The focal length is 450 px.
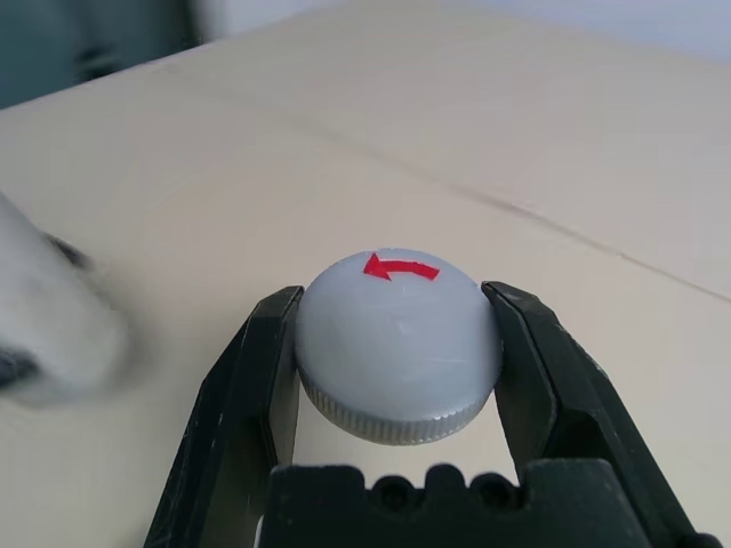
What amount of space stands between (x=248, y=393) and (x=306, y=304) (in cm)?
3.6

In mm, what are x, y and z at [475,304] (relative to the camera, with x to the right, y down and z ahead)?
(29, 8, 112)

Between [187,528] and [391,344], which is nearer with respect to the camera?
[187,528]

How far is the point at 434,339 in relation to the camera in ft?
0.334

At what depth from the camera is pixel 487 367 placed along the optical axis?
0.339 feet

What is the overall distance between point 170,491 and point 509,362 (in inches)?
2.91

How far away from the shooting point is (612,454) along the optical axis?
2.77 inches

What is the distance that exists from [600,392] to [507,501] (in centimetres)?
3.2

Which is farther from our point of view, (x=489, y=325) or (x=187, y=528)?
(x=489, y=325)

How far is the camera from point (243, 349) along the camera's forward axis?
9.2 cm

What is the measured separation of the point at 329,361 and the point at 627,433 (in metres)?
0.059

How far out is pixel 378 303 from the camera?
10.7 centimetres

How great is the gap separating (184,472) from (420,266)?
7.4cm

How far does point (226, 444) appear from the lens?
0.237ft

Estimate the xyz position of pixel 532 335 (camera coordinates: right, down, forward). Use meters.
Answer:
(0.037, 0.013, 0.095)

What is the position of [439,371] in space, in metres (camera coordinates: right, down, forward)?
(0.018, 0.022, 0.098)

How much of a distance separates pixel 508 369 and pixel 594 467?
0.043 m

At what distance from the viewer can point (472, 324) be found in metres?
0.107

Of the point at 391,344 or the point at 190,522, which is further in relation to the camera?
the point at 391,344

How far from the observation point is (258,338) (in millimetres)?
96

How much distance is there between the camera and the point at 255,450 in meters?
0.080
